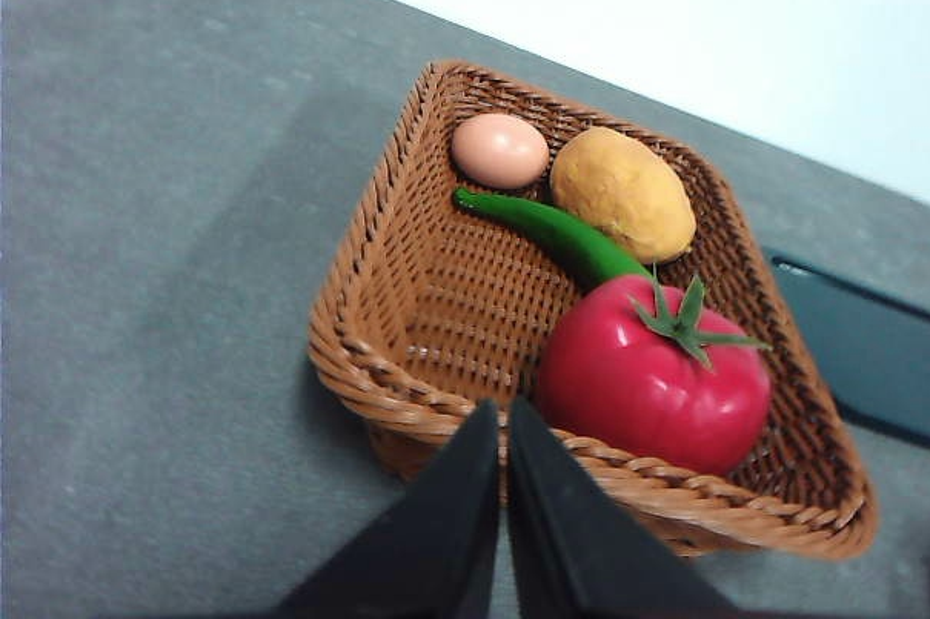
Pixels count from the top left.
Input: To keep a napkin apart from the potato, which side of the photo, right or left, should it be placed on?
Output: left
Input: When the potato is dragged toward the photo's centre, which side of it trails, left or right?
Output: right
